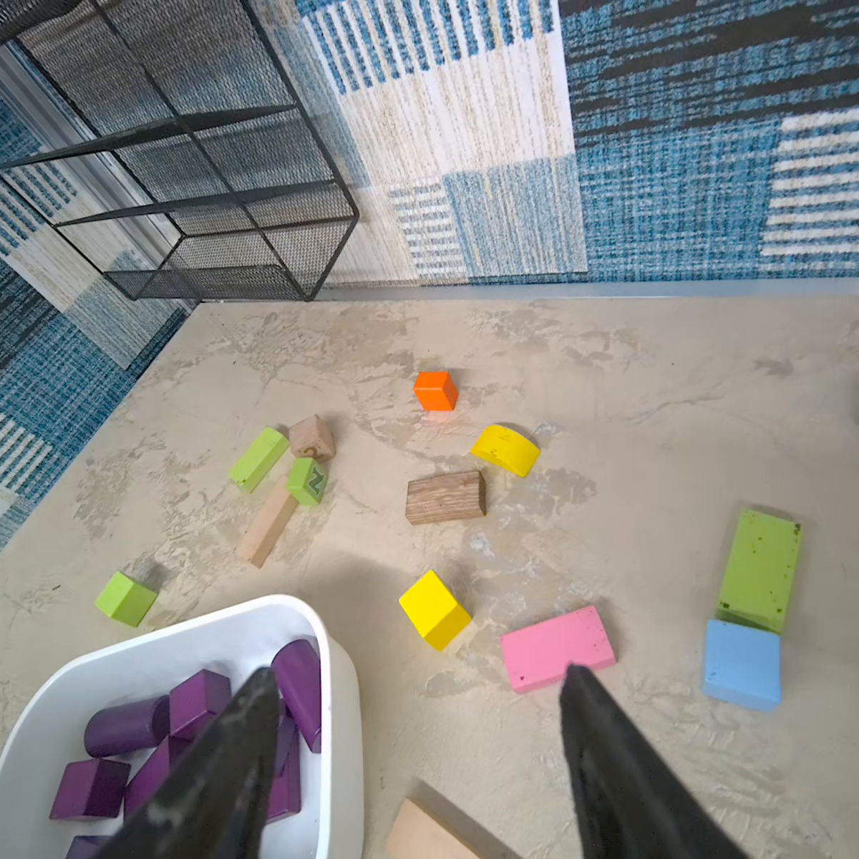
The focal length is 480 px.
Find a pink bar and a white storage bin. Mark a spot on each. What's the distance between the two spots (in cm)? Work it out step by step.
Pink bar: at (556, 646), depth ~ 28.3 cm
White storage bin: at (343, 714), depth ~ 27.9 cm
Gap across the image ~ 12.9 cm
Depth gap = 28.3 - 27.9 = 0.4 cm
Distance = sqrt(gap across the image**2 + depth gap**2) = sqrt(12.9**2 + 0.4**2) = 12.9 cm
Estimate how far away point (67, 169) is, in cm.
66.2
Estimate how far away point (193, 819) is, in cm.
6.1
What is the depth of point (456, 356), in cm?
47.7
